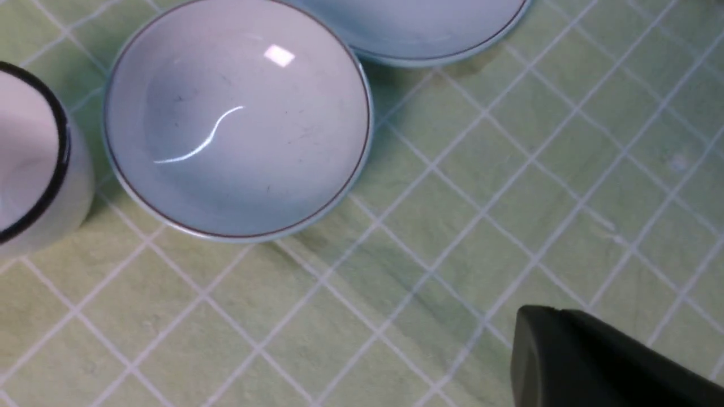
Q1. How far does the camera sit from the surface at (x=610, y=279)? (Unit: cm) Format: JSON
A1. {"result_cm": 29.9}

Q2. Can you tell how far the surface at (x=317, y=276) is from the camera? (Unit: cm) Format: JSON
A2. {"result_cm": 27.4}

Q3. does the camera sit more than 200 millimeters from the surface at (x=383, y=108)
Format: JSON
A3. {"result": true}

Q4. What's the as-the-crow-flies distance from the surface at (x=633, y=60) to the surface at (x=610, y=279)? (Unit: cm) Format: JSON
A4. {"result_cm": 14.9}

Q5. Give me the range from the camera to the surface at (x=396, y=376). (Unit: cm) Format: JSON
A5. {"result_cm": 26.9}

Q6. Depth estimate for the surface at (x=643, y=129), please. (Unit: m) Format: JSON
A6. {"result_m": 0.327}

